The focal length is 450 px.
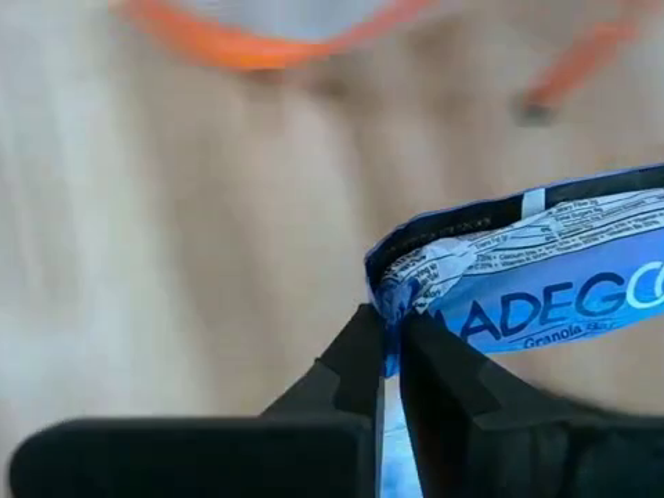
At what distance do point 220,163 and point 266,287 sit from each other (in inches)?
2.35

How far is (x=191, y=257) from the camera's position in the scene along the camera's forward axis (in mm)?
209

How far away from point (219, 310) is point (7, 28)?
17.1 cm

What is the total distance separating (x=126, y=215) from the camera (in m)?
0.214

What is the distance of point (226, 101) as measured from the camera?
0.670ft

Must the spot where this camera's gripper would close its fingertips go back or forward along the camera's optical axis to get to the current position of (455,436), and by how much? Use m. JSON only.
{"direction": "back", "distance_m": 0.046}

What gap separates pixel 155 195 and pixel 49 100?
0.234 ft

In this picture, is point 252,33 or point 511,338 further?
point 252,33

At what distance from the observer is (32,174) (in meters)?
0.221

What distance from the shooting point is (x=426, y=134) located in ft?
0.625

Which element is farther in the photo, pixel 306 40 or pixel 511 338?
pixel 306 40

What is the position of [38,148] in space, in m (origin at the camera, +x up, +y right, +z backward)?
(0.048, -0.142, -0.221)

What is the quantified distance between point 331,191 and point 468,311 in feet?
0.356

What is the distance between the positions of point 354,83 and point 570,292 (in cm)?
13.2

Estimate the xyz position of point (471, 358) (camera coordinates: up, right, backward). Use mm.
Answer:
(-18, 23, -73)

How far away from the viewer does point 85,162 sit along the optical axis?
217mm

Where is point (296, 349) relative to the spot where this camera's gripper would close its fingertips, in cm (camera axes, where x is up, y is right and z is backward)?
(-2.6, -3.1, -9.4)

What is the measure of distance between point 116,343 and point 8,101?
0.129m

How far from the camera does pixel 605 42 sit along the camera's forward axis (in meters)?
0.177

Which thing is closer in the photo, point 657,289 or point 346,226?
point 657,289

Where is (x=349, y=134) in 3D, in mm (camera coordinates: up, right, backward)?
(50, 8, -196)

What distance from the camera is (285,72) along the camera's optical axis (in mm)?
199

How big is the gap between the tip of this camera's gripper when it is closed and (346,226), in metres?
0.093

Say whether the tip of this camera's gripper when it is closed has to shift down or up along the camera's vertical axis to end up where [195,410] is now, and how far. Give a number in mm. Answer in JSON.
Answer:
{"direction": "down", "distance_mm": 57}

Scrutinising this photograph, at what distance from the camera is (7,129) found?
0.731ft
